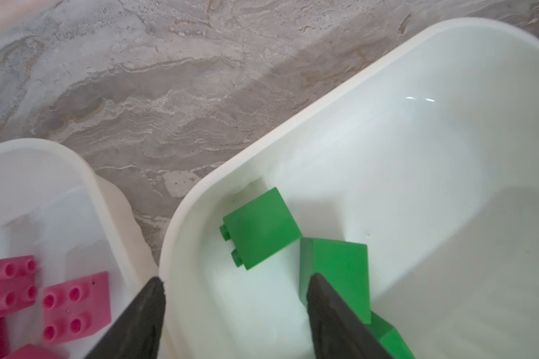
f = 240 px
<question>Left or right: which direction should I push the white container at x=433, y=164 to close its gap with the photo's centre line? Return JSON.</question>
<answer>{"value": "left"}</answer>
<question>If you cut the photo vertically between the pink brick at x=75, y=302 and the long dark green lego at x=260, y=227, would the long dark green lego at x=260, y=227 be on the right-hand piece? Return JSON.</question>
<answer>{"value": "yes"}</answer>
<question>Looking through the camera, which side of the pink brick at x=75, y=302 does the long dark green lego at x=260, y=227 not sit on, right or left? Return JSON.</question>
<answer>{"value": "left"}</answer>
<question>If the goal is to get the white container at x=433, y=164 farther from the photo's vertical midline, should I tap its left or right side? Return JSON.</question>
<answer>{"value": "left"}</answer>
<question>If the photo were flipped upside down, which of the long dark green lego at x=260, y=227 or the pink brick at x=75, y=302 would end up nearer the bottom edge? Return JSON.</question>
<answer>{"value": "the long dark green lego"}</answer>
